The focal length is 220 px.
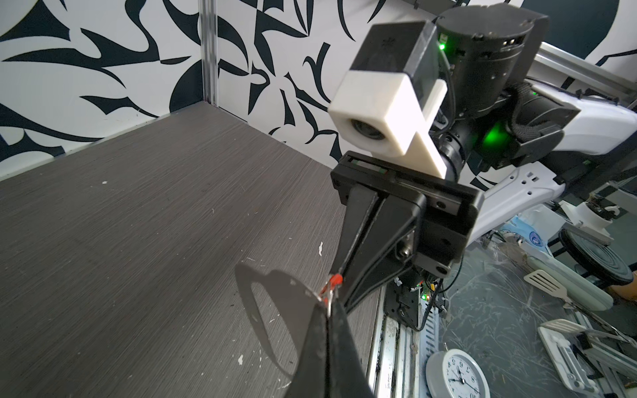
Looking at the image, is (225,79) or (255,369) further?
(225,79)

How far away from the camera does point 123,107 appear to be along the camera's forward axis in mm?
561

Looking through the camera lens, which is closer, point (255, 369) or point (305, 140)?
point (255, 369)

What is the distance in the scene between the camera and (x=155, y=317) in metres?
0.330

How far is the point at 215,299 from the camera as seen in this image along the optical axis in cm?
37.0

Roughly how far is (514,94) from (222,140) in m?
0.667

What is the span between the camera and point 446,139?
0.579ft

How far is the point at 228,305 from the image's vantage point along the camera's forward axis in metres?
0.370

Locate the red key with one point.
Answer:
[332,283]

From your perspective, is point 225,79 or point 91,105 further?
point 225,79

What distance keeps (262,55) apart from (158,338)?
684 mm

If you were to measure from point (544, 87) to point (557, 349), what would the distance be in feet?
1.959

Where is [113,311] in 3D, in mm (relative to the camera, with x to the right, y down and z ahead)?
(-307, 164, 320)

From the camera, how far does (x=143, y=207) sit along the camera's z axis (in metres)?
0.440

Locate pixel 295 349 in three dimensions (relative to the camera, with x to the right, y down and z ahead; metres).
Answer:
(-0.050, 0.239, 0.358)

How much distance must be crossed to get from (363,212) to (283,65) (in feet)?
2.164

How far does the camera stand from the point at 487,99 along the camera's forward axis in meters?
0.158

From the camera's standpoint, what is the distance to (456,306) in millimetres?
503
